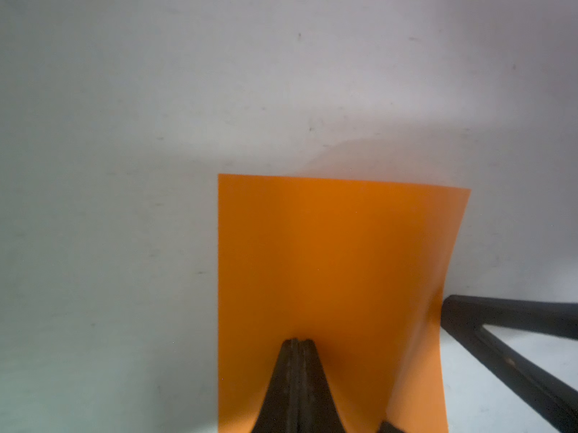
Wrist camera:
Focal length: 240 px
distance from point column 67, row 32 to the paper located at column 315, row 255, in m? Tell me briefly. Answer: Straight line: 0.097 meters.
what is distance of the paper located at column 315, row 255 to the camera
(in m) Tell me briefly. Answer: Looks like 0.091 meters.
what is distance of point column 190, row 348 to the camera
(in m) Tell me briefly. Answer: Depth: 0.087 meters.
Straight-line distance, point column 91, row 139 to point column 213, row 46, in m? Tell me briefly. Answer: Around 0.046 meters, point to point.
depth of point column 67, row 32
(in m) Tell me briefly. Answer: 0.071 meters, roughly.
